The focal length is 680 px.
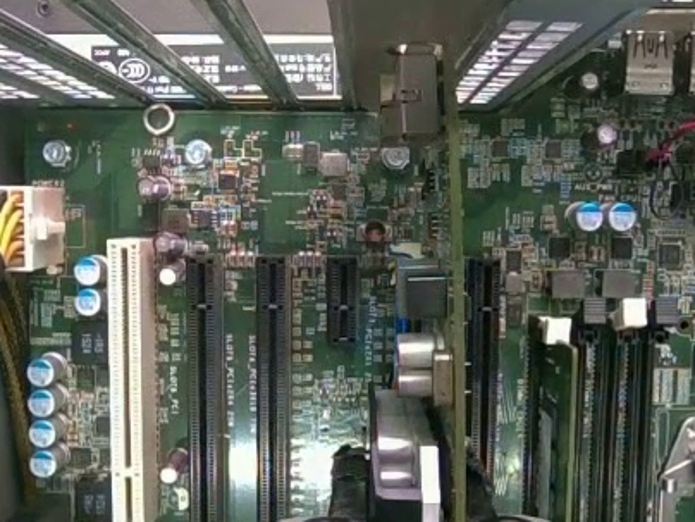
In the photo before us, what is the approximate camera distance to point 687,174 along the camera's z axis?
19.8 centimetres

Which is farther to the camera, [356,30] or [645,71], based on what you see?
[645,71]

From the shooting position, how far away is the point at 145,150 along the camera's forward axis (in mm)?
201

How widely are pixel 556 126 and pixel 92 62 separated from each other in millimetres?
127

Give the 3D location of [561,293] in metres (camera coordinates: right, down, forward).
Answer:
(0.063, 0.010, 0.197)

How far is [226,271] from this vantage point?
0.202 metres

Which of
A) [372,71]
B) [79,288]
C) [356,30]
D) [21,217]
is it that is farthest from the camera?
[79,288]

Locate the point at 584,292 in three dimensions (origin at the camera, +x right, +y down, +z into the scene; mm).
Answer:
(70, 9, 200)

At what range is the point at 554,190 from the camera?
199 mm

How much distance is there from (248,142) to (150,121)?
0.029 meters

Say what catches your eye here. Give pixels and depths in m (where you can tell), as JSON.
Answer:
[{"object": "gpu", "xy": [451, 359]}, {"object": "green motherboard", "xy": [246, 185], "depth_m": 0.201}]

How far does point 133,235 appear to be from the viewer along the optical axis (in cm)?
20.2

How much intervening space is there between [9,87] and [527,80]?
0.418ft

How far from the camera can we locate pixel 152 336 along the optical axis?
19.9cm

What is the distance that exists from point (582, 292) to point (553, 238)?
0.018 metres

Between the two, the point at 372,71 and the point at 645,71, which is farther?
the point at 645,71

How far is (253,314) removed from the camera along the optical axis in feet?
0.665

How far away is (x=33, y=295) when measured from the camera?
0.203 meters
